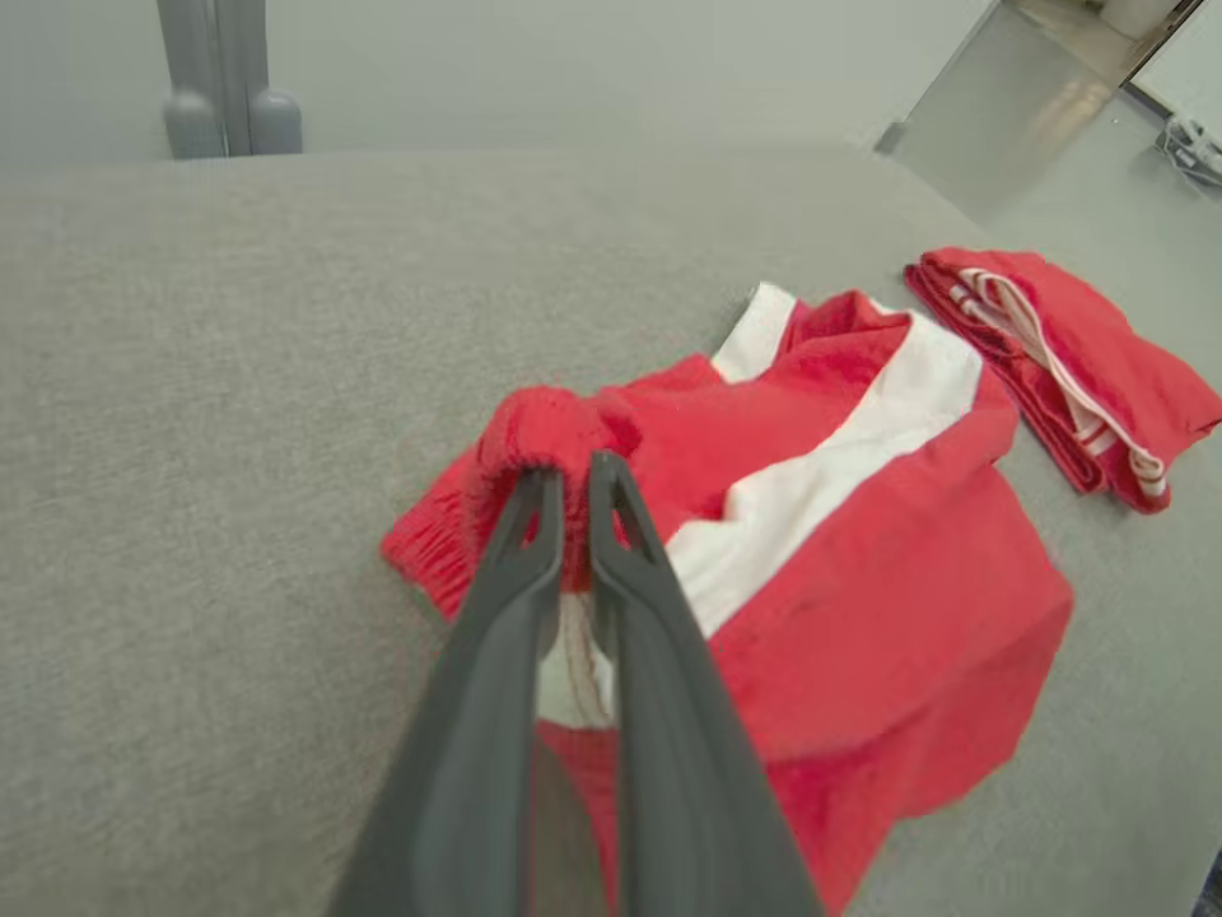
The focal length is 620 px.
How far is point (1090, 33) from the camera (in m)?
3.40
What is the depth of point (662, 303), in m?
0.30
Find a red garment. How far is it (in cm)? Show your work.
Pixel: (1119, 405)
Endpoints: (924, 256), (1173, 460)
Span in the image = √((1173 - 924)² + (460 - 256)²) = 322 px
Actual span ≈ 18.7 cm
Depth = focal length · actual span / span in the image = 620 · 18.7 / 322 = 36.0 cm
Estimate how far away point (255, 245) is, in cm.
25.2
